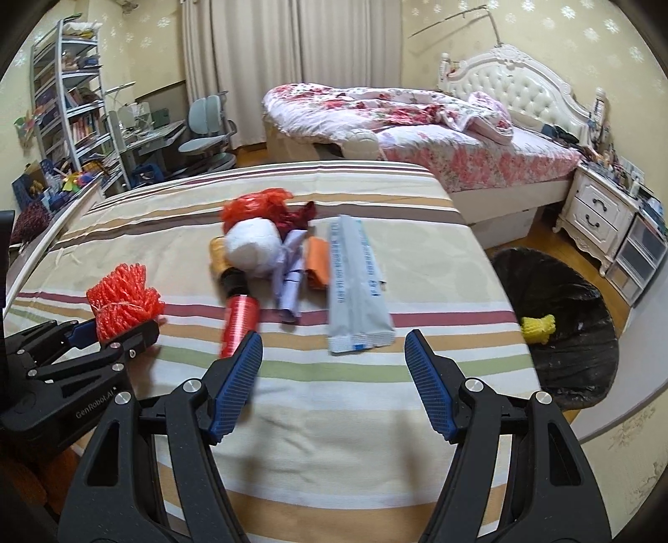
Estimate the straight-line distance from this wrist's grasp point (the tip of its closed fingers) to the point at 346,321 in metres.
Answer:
0.03

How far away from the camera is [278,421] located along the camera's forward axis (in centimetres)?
12.3

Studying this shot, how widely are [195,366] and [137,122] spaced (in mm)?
2668

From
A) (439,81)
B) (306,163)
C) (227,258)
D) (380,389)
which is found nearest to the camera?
(380,389)

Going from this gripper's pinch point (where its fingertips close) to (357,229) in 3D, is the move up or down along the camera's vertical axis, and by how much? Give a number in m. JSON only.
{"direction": "up", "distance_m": 0.065}

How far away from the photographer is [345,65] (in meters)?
2.24

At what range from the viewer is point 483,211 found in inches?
36.92

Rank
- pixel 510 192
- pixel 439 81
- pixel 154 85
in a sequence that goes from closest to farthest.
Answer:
pixel 510 192
pixel 154 85
pixel 439 81

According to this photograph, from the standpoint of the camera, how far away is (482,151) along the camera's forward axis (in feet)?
2.37

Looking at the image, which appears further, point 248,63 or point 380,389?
point 248,63

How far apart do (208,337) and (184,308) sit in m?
0.04

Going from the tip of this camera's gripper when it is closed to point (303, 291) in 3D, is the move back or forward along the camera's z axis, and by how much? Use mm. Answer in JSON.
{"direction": "forward", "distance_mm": 65}

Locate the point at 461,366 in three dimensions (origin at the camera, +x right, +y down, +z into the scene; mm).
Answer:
(82, 62, 143)

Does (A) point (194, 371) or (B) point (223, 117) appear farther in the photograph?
(B) point (223, 117)

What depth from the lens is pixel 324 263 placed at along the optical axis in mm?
189

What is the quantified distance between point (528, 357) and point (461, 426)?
13.9 cm

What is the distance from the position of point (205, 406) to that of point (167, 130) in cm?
238.4

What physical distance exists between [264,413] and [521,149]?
1230 millimetres

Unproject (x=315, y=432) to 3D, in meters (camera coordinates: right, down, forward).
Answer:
(-0.010, 0.088, 0.118)

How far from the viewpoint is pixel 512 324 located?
16.5cm

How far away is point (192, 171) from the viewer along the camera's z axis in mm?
2111

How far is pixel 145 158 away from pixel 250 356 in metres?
2.45

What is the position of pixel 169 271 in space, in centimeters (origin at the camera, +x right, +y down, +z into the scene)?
(-16.4, 0.2, 21.8)

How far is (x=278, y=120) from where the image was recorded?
107.9cm

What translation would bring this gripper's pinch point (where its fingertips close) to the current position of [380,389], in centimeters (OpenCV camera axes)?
(2.6, 3.3, 0.7)

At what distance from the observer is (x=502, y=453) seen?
0.10 meters

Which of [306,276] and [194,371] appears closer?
[194,371]
